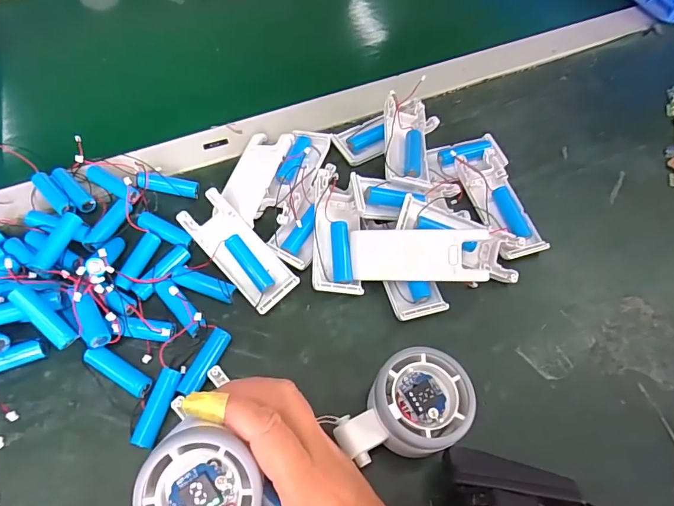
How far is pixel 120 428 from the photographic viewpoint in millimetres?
292

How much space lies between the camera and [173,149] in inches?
16.06

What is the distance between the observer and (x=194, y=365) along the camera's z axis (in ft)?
1.005

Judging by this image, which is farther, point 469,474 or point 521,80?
point 521,80

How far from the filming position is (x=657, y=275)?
0.384 meters

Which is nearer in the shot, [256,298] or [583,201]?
[256,298]

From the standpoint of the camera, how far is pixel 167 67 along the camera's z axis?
0.625 m

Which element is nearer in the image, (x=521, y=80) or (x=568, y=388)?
(x=568, y=388)

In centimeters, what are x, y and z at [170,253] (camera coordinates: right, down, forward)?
(-13.2, 0.1, 34.7)

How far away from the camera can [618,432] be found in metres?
0.318

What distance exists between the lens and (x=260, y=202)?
375 mm

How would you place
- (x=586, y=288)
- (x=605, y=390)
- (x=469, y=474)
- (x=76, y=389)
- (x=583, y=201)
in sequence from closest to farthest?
(x=469, y=474) < (x=76, y=389) < (x=605, y=390) < (x=586, y=288) < (x=583, y=201)

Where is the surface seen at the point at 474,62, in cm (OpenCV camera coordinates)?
(15.0, -21.0, 50.1)

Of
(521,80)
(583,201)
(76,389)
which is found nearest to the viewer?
(76,389)

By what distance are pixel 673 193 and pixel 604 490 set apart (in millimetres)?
286

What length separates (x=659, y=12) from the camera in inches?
21.69

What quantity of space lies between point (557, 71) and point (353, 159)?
271mm

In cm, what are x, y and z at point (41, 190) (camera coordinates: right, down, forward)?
(-24.8, -5.2, 36.3)

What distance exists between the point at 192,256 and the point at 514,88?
38.1cm

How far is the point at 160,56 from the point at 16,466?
1.760 ft

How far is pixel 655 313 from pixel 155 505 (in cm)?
37.8

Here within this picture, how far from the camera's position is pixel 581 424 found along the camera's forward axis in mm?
319

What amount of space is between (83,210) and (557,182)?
42.1 centimetres
